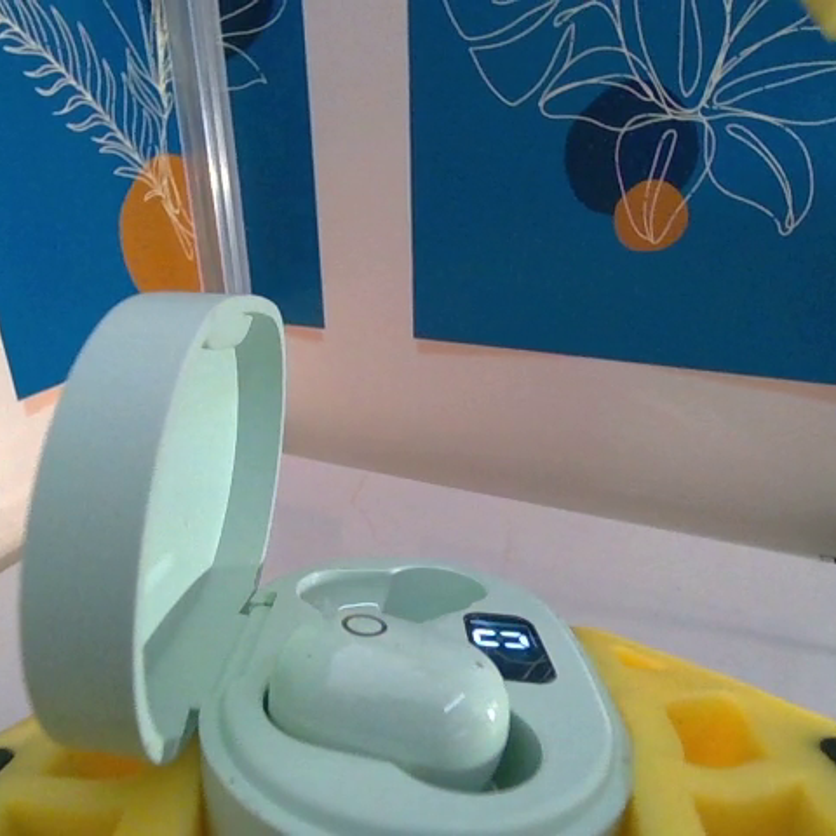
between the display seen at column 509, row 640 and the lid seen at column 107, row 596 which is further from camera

the display

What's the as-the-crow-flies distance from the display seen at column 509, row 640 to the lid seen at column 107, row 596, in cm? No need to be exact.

5 centimeters

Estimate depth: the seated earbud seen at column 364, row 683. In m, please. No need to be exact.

0.06 meters

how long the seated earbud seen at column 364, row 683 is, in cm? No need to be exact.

2 centimeters

